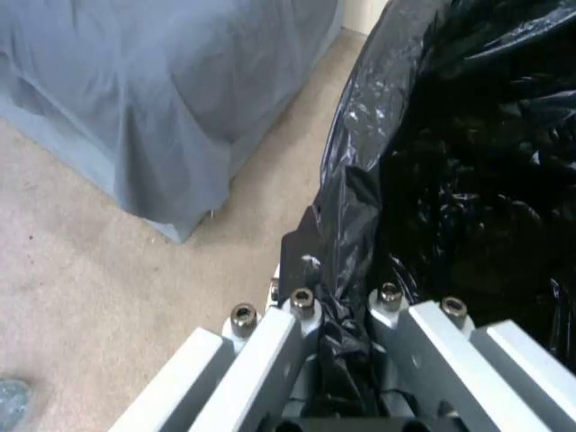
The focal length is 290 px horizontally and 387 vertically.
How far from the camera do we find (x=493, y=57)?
16.1 cm

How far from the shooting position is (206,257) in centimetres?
56.7

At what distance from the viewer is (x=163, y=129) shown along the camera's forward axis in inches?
14.64

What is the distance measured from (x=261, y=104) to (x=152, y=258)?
305 millimetres

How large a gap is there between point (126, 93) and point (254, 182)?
33.8 centimetres

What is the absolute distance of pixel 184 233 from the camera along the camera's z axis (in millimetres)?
569

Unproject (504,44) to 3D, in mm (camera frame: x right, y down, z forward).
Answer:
(117, -71, 156)

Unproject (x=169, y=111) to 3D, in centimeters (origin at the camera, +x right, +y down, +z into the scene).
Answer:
(-14.6, -10.3, 36.7)

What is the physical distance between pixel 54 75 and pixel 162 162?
17.0 centimetres

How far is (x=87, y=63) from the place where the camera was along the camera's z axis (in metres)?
0.365

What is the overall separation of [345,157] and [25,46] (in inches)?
19.73

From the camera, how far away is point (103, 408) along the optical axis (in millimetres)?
442

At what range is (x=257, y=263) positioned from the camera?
1.839 feet

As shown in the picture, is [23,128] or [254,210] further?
[23,128]

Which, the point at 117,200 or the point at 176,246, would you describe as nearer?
the point at 117,200

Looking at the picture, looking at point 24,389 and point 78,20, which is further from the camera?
point 24,389

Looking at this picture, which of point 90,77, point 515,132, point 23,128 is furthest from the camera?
point 23,128

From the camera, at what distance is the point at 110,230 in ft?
1.969

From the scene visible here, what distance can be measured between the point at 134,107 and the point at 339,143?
319mm

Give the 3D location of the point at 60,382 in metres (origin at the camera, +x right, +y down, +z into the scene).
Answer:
(-0.354, 0.189, 0.461)

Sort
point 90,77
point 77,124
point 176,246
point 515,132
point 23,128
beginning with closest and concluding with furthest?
point 515,132, point 90,77, point 77,124, point 176,246, point 23,128

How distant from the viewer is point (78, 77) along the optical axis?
374 mm

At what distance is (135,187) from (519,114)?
403 millimetres
